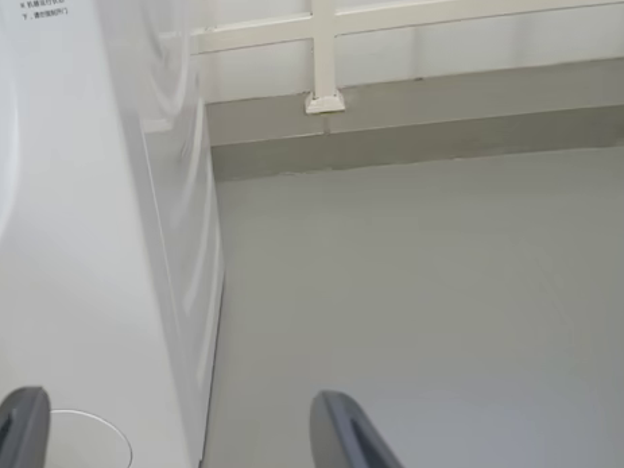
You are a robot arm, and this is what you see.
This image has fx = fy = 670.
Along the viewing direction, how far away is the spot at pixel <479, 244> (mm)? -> 982 mm
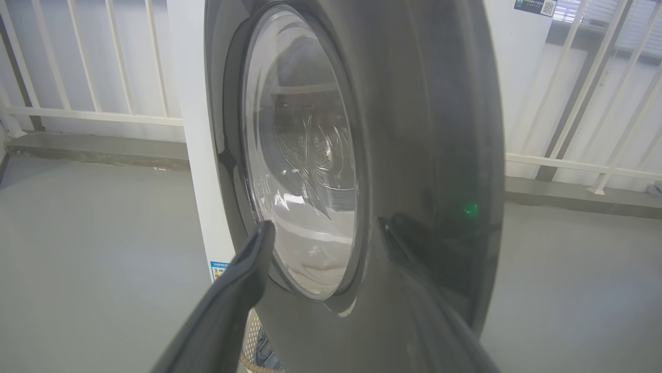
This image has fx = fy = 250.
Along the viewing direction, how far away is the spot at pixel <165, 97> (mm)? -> 1023 mm
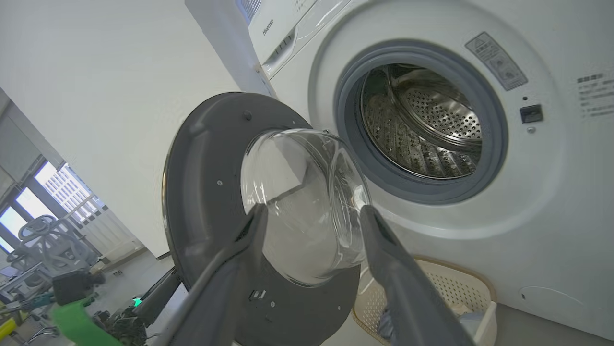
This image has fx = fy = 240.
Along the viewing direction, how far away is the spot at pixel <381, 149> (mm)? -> 574 mm
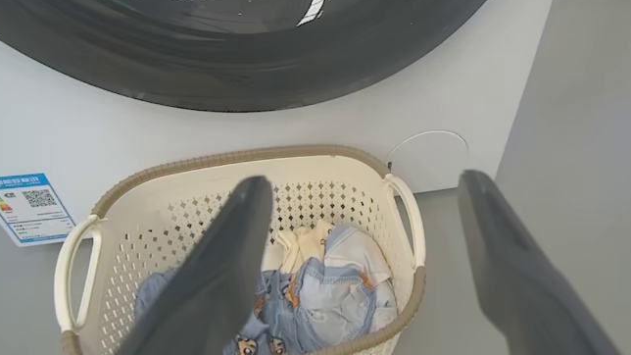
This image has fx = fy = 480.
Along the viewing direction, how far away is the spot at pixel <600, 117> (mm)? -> 722 mm
